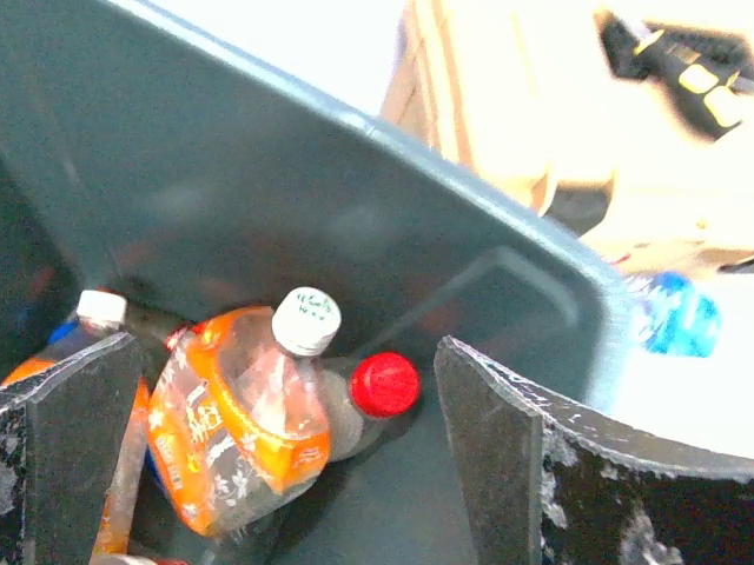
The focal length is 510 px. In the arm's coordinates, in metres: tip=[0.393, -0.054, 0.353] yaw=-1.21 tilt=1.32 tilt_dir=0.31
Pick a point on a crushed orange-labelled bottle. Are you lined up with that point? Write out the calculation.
Crushed orange-labelled bottle: pixel (239, 412)
Where the gripper would land if it went straight down: (249, 417)
Offset right in the picture ≈ -0.004 m
Offset up in the picture ≈ 0.003 m
Picture right, in the arm's axes = (cos(yaw), sin(yaw)) = (cos(-1.21), sin(-1.21)) = (0.353, -0.936)
Picture up, in the arm's axes = (-sin(yaw), cos(yaw)) = (0.936, 0.353)
Move = offset right × picture right + offset up × picture up = -0.004 × (0.353, -0.936) + 0.003 × (0.936, 0.353) = (0.001, 0.005) m
Goal = tip + move = (0.393, -0.054) + (0.001, 0.005) = (0.394, -0.049) m
Distance to move = √(0.001² + 0.005²) = 0.005 m
Lined up (within 0.02 m)? 0.005 < 0.02, so yes
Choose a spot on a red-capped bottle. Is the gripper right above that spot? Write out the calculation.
Red-capped bottle: pixel (384, 384)
Where the gripper would land if it went straight down: (249, 417)
Offset right in the picture ≈ 0.065 m
Offset up in the picture ≈ 0.015 m
Picture right, in the arm's axes = (cos(yaw), sin(yaw)) = (cos(-1.21), sin(-1.21)) = (0.353, -0.936)
Picture up, in the arm's axes = (-sin(yaw), cos(yaw)) = (0.936, 0.353)
Move = offset right × picture right + offset up × picture up = 0.065 × (0.353, -0.936) + 0.015 × (0.936, 0.353) = (0.037, -0.056) m
Goal = tip + move = (0.393, -0.054) + (0.037, -0.056) = (0.430, -0.110) m
Distance to move = √(0.037² + (-0.056)²) = 0.067 m
Lined up (within 0.02 m)? 0.067 ≥ 0.02, so no
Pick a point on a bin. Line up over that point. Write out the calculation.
Bin: pixel (279, 200)
Where the gripper would land if it went straight down: (249, 417)
Offset right in the picture ≈ 0.002 m
Offset up in the picture ≈ 0.079 m
Picture right, in the arm's axes = (cos(yaw), sin(yaw)) = (cos(-1.21), sin(-1.21)) = (0.353, -0.936)
Picture up, in the arm's axes = (-sin(yaw), cos(yaw)) = (0.936, 0.353)
Move = offset right × picture right + offset up × picture up = 0.002 × (0.353, -0.936) + 0.079 × (0.936, 0.353) = (0.075, 0.026) m
Goal = tip + move = (0.393, -0.054) + (0.075, 0.026) = (0.468, -0.028) m
Distance to move = √(0.075² + 0.026²) = 0.079 m
Already lined up (within 0.02 m)? 0.079 ≥ 0.02, so no
